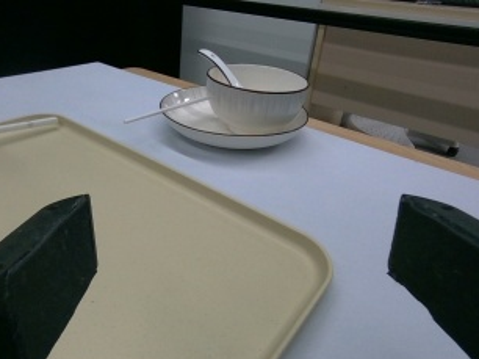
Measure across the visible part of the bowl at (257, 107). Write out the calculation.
True span ≈ 10.2 cm
Edges: (208, 99), (304, 99)
Span in the image = 304 - 208 = 96 px
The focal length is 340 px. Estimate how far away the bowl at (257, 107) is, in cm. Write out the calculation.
Depth = focal length × true span / span in the image = 340 × 10.2 / 96 = 36.1 cm
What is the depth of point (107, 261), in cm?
22.5
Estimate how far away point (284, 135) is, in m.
0.358
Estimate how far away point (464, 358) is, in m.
0.183
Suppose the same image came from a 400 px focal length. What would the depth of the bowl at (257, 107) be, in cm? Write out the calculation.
Depth = focal length × true span / span in the image = 400 × 10.2 / 96 = 42.5 cm
